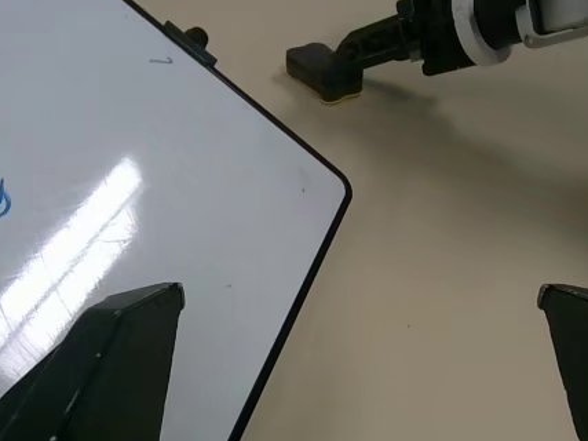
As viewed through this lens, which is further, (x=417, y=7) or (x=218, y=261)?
(x=417, y=7)

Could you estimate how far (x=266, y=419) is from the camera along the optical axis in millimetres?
222

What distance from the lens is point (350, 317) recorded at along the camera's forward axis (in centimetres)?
26.0

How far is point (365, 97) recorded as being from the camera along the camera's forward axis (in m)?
0.41

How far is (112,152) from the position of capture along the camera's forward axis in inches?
9.68

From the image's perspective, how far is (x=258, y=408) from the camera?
0.743ft

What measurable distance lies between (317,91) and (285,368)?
240 mm

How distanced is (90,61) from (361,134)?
0.594 ft

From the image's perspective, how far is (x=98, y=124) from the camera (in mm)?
249

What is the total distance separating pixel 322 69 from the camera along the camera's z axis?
401 millimetres

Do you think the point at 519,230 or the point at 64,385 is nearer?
the point at 64,385

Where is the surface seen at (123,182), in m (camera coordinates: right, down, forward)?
(-0.074, -0.016, 0.241)

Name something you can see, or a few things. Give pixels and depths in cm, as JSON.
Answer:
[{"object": "eraser", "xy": [324, 72], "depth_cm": 39.9}]

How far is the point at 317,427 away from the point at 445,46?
0.25 m

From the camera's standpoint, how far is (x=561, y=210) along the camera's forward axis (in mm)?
308

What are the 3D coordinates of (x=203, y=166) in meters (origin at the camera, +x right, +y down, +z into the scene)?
(-0.044, -0.026, 0.269)

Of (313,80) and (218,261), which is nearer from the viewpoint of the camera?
(218,261)
